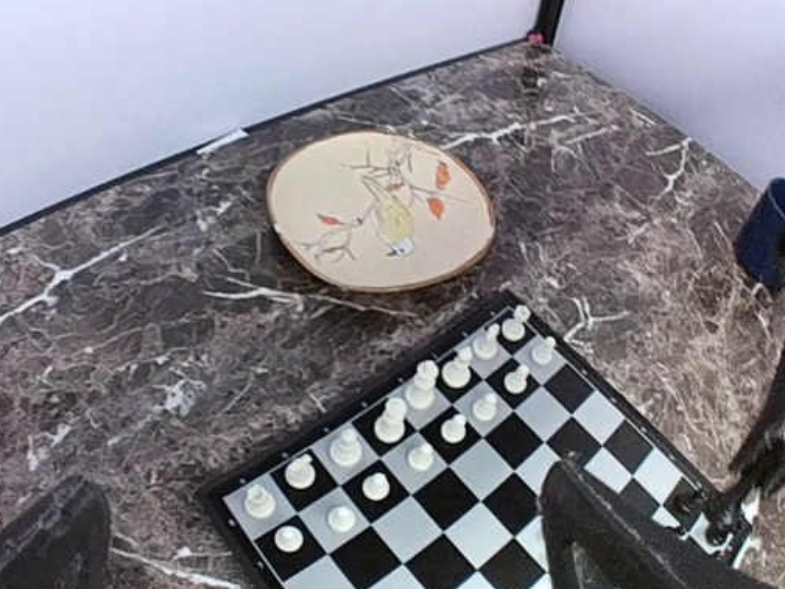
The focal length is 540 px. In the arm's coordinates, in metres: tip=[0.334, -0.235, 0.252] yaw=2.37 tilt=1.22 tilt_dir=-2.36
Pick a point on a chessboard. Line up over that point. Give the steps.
Chessboard: pixel (343, 511)
Where the gripper would land: below the picture
Gap right in the picture ≈ 0.020 m
Gap up in the picture ≈ 0.058 m
Picture right, in the arm's axes = (cos(yaw), sin(yaw)) = (cos(2.37), sin(2.37)) = (-0.717, 0.697)
Picture up, in the arm's axes = (-sin(yaw), cos(yaw)) = (-0.697, -0.717)
Move = gap right × picture right + gap up × picture up = 0.020 × (-0.717, 0.697) + 0.058 × (-0.697, -0.717) = (-0.055, -0.028) m
Target = tip + move = (0.334, -0.235) + (-0.055, -0.028) = (0.279, -0.263) m
Distance to move = √((-0.055)² + (-0.028)²) = 0.062 m
Lined up before the move (within 0.02 m)? 0.062 ≥ 0.02, so no
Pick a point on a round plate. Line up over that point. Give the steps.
Round plate: pixel (377, 211)
Where the gripper would land: below the picture
Gap right in the picture ≈ 0.060 m
Gap up in the picture ≈ 0.323 m
Picture right, in the arm's axes = (cos(yaw), sin(yaw)) = (cos(2.37), sin(2.37)) = (-0.717, 0.697)
Picture up, in the arm's axes = (-sin(yaw), cos(yaw)) = (-0.697, -0.717)
Move = gap right × picture right + gap up × picture up = 0.060 × (-0.717, 0.697) + 0.323 × (-0.697, -0.717) = (-0.268, -0.190) m
Target = tip + move = (0.334, -0.235) + (-0.268, -0.190) = (0.066, -0.425) m
Distance to move = √((-0.268)² + (-0.190)²) = 0.329 m
Lined up before the move (within 0.02 m)? 0.329 ≥ 0.02, so no
